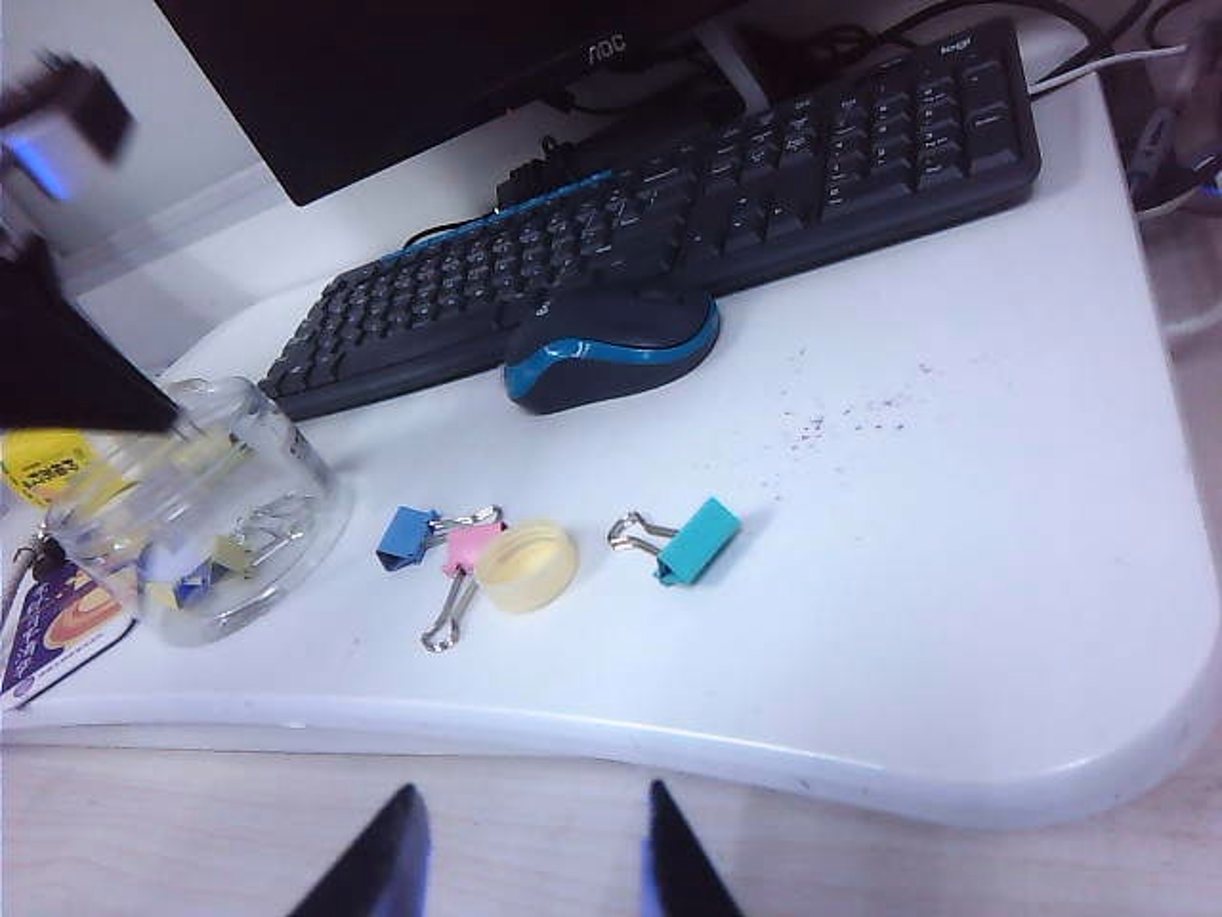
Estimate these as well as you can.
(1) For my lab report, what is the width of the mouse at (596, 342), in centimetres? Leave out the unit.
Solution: 4.6
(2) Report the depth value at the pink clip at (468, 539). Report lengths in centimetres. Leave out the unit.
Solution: 30.9
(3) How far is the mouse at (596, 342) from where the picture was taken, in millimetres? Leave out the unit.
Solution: 346
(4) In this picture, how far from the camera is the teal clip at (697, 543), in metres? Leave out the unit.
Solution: 0.249
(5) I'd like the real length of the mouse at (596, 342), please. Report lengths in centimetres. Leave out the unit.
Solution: 9.2
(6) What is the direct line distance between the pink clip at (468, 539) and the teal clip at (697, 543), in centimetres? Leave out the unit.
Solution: 9.8
